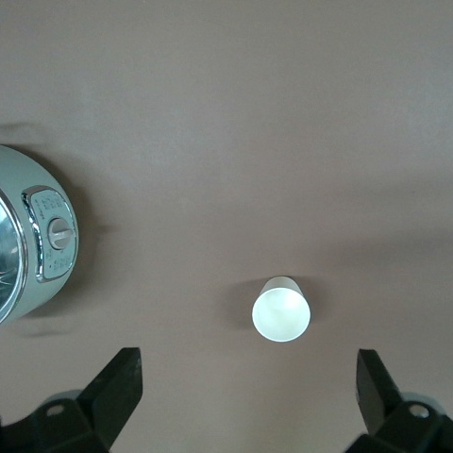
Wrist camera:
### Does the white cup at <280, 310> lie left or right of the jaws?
Right.

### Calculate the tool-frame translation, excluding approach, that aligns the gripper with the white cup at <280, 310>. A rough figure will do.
Right by 2 centimeters; down by 7 centimeters.

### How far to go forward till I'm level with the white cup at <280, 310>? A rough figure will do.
About 32 centimeters.

